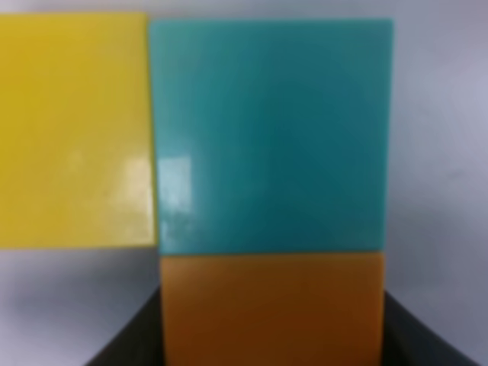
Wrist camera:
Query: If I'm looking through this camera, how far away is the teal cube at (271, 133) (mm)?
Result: 88mm.
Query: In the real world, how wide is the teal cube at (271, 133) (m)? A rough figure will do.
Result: 0.04m.
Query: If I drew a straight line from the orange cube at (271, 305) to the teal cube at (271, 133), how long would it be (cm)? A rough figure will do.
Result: 3cm.
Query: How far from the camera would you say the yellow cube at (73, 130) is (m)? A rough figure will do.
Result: 0.09m.
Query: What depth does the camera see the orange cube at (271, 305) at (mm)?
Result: 94mm.
